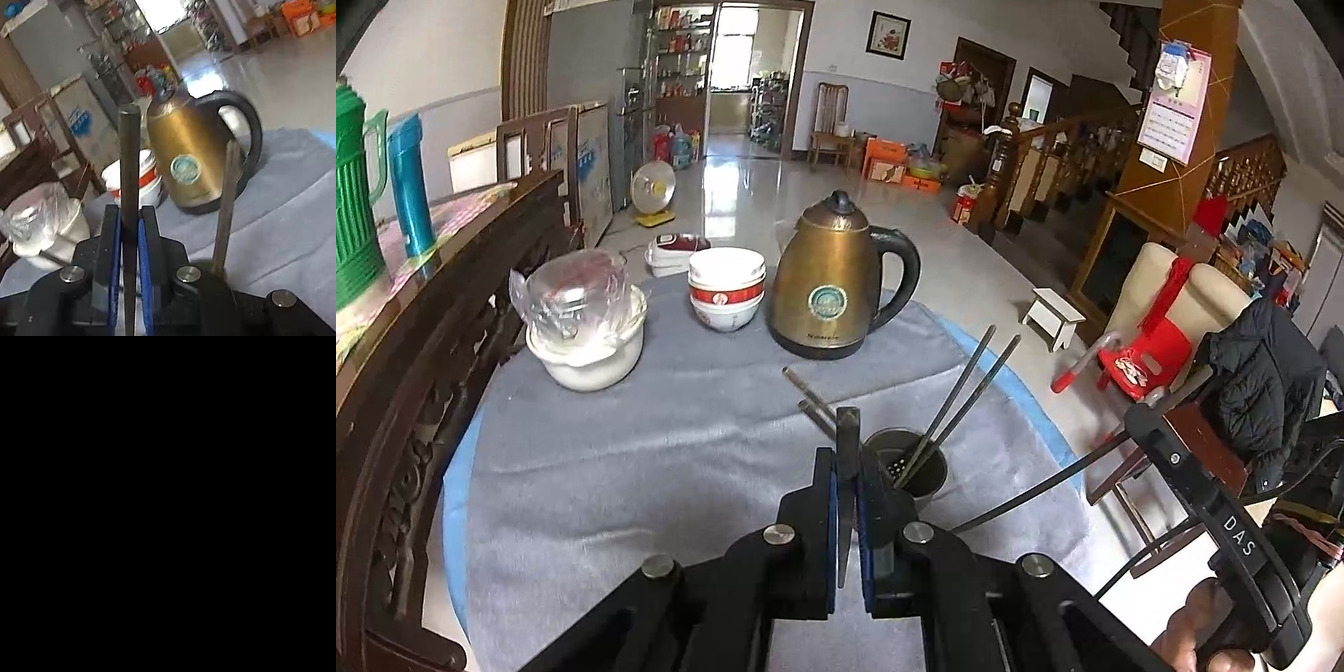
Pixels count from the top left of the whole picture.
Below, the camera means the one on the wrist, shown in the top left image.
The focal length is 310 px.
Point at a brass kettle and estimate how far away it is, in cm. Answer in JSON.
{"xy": [188, 159], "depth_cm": 50.8}
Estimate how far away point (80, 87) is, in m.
2.614
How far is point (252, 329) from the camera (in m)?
0.061
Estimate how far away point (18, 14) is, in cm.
288.9
